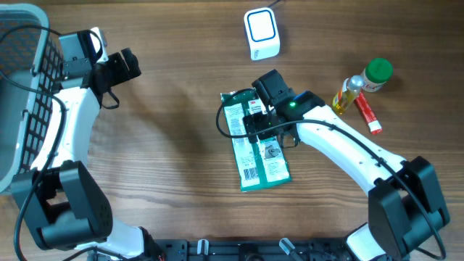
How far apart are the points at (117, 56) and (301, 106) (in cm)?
43.0
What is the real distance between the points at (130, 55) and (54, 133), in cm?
33.1
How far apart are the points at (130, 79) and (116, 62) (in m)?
0.047
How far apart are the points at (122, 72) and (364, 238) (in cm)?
60.6
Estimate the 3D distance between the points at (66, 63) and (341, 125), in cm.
50.9
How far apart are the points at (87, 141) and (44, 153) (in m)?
0.074
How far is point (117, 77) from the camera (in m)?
0.758
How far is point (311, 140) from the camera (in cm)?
56.5
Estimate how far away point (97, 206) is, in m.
0.459
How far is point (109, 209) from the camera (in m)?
0.501
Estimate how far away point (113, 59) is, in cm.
74.4
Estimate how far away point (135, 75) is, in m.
0.778
